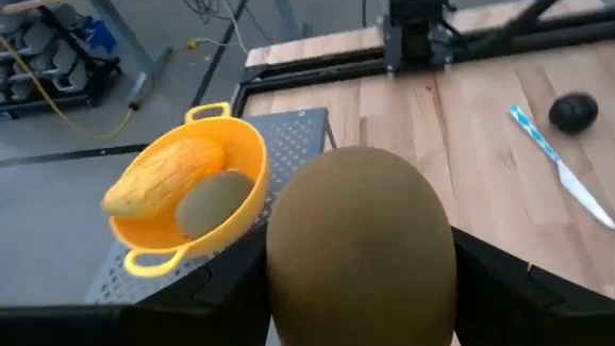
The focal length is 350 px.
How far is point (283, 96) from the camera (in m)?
0.724
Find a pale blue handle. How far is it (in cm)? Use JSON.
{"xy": [516, 112], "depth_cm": 54.5}
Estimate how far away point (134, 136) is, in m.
2.255
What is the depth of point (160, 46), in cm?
292.8
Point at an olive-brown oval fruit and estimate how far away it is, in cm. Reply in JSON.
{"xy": [362, 250], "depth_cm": 7.1}
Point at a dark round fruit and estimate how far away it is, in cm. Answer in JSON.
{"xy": [572, 114], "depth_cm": 47.9}
